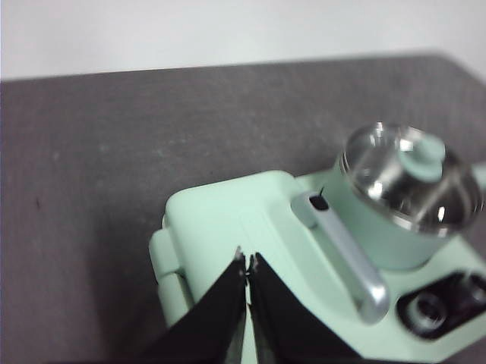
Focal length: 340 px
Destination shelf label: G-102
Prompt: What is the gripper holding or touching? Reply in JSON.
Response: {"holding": null}

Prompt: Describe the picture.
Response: A pale green appliance with a lidded pot on its right side sits on a dark brown surface, with black gripper tips in front.

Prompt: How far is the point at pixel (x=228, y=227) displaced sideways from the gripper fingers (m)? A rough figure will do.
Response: left: 0.02

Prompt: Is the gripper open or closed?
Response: Closed or nearly closed

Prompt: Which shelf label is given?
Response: G-102

